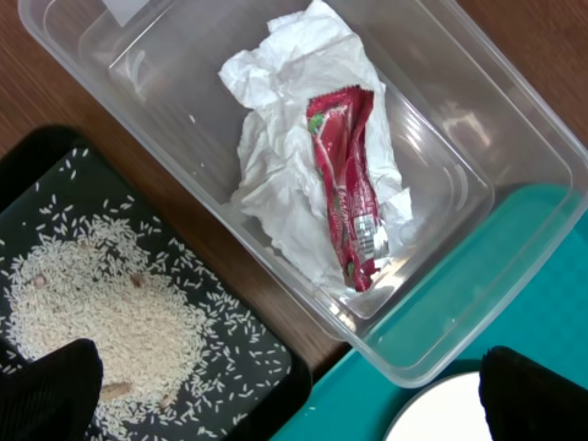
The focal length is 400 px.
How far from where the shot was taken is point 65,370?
3.18 inches

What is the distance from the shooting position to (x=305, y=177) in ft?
0.897

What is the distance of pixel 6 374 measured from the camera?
0.300m

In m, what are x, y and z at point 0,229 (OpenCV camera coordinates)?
(-0.222, 0.007, 0.298)

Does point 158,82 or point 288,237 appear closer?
point 288,237

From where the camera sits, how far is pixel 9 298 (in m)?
0.299

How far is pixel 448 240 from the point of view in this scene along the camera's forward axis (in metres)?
0.335

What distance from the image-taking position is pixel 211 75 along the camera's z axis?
1.036 ft

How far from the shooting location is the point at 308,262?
28.3 cm

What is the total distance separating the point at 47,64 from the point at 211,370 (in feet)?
0.891

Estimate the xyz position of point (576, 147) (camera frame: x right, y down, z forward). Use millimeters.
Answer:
(172, -44, 240)

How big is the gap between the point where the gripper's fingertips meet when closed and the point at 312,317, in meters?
0.240

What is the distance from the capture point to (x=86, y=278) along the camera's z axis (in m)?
0.305

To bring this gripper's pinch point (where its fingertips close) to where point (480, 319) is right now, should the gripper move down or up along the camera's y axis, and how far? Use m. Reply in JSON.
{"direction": "down", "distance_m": 0.025}

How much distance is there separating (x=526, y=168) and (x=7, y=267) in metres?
0.395

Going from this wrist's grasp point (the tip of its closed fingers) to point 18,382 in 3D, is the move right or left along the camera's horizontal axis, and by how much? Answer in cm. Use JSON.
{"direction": "left", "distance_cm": 4.7}

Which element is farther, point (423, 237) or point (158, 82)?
point (423, 237)

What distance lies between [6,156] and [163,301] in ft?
0.515

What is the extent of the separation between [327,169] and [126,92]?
6.67 inches

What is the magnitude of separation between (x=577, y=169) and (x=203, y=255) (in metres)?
0.266

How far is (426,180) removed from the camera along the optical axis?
0.336m

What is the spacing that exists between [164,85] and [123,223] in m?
0.113

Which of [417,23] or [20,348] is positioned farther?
[20,348]

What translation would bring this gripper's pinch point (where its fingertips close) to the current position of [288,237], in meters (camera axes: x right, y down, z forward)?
(-0.003, -0.023, 0.181)

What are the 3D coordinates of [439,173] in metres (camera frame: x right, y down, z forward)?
(0.123, -0.040, 0.337)
